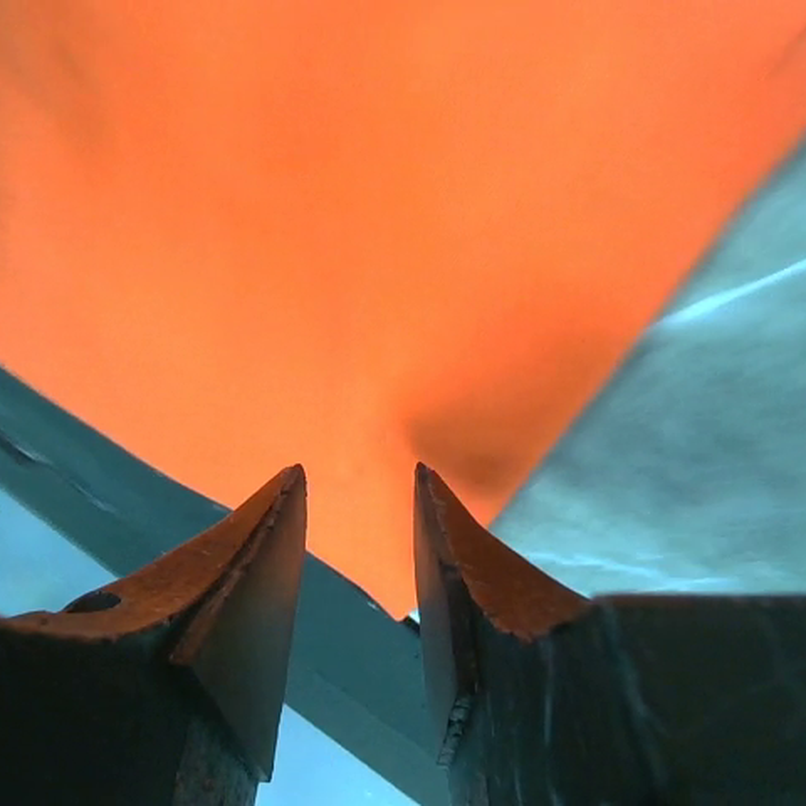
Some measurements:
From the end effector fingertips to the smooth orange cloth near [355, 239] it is 5.6 cm.
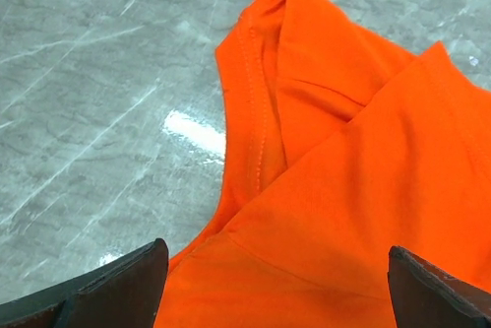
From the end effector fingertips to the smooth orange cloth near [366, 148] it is 13.1 cm.
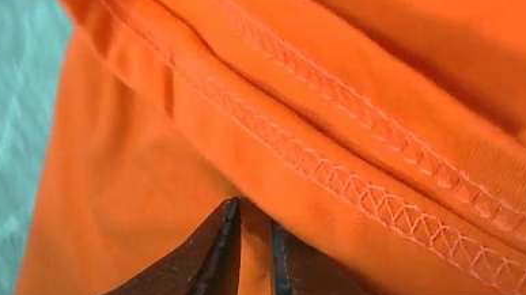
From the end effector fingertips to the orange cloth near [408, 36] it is 6.4 cm.
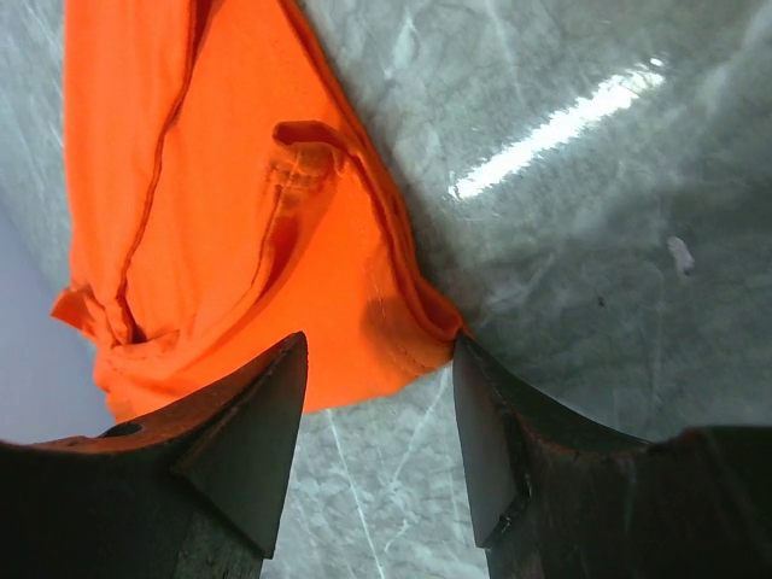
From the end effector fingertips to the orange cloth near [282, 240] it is 5.6 cm.
